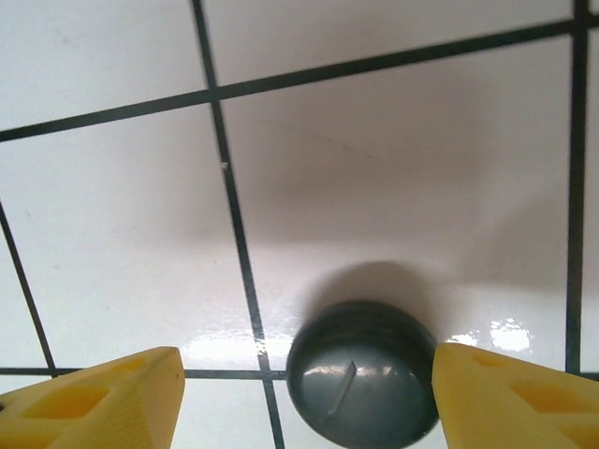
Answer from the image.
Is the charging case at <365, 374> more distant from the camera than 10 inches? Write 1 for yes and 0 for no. 0
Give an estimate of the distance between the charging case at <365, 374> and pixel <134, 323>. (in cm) Around 9.2 centimeters, point to point.
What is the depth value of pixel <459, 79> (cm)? That's 9.9 centimeters.
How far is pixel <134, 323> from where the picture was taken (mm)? 145 millimeters.
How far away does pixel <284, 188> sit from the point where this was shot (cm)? That's 11.8 centimeters.
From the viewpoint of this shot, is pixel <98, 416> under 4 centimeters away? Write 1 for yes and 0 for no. 0
